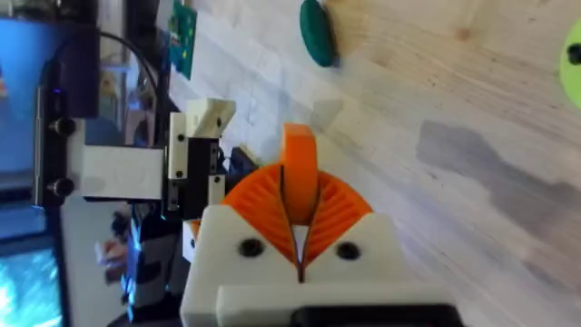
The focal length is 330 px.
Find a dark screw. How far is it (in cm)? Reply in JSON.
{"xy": [251, 249], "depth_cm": 14.5}
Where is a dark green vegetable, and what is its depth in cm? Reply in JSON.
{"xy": [315, 23], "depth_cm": 41.3}
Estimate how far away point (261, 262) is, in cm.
13.7
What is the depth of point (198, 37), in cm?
77.6
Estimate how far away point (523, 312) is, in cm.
27.3
